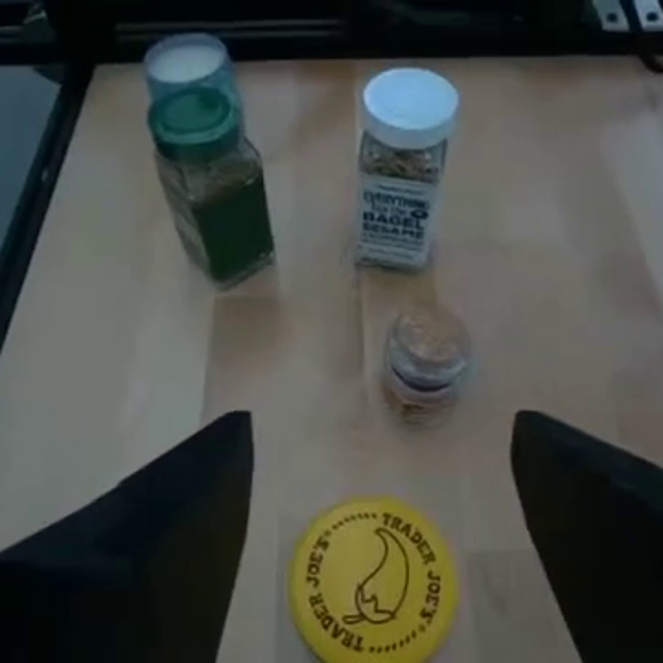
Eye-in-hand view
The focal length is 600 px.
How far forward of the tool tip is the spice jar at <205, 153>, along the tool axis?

Still 19.0 cm.

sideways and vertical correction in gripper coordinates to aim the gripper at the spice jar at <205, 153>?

To center the spice jar at <205, 153> on the tool axis, the gripper moves 6.7 cm left and 3.6 cm up.

